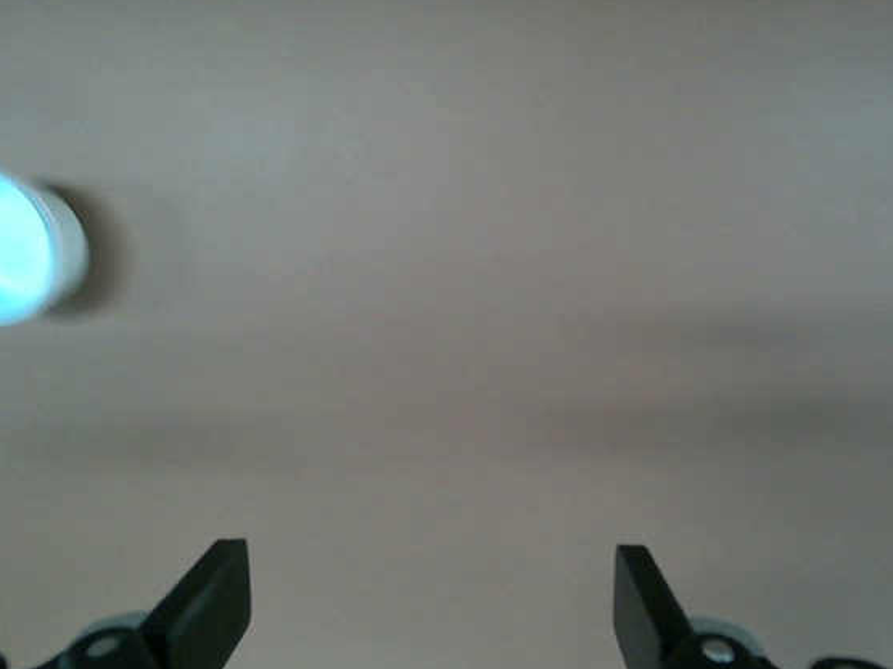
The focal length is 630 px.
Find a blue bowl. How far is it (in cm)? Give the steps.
Position in the image: (10, 248)
Endpoints: (24, 182), (24, 320)
Size in the image = 320 - 182 = 138 px
Real size ≈ 11.4 cm
Depth = focal length * real size / size in the image = 630 * 11.4 / 138 = 52.0 cm
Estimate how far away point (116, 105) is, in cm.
52.5
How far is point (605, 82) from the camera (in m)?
0.49
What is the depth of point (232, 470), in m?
0.58
